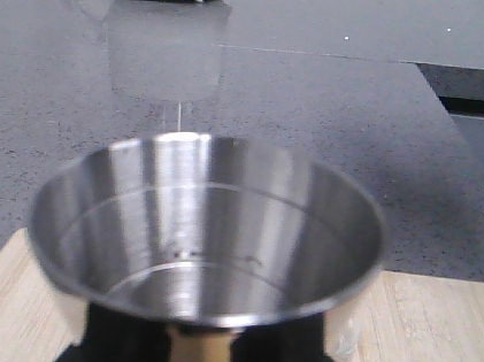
The distance from the fingertips to the jigger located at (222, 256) is 1.1 inches.
The straight-line distance between the gripper tips and the wooden board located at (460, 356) is 7.1 inches.
